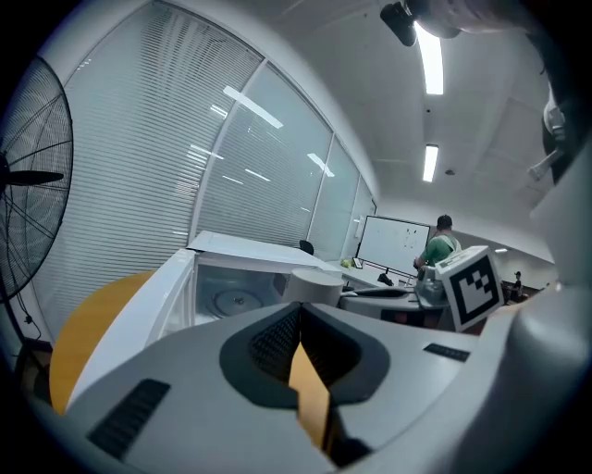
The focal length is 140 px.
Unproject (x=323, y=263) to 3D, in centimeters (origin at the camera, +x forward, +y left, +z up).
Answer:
(49.0, -9.3, -9.6)

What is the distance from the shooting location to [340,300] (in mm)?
181

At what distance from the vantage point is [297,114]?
1.01 metres

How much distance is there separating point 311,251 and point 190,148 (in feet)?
3.89

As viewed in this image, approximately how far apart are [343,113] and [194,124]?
1945 millimetres

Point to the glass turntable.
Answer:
[227,301]

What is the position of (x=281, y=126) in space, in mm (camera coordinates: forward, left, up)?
(935, 124, 874)

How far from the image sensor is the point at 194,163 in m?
0.61

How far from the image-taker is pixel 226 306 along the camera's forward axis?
405 mm

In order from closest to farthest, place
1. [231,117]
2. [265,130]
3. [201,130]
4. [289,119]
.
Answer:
[201,130]
[231,117]
[265,130]
[289,119]

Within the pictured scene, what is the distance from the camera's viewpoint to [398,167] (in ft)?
9.34

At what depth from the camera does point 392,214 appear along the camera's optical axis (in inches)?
136.59

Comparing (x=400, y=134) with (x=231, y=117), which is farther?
(x=400, y=134)

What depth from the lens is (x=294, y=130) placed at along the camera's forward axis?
1034 millimetres

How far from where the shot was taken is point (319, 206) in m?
1.53

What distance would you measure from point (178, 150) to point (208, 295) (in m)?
0.74

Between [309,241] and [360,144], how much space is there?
2.01 m

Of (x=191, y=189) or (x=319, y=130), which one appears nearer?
(x=191, y=189)
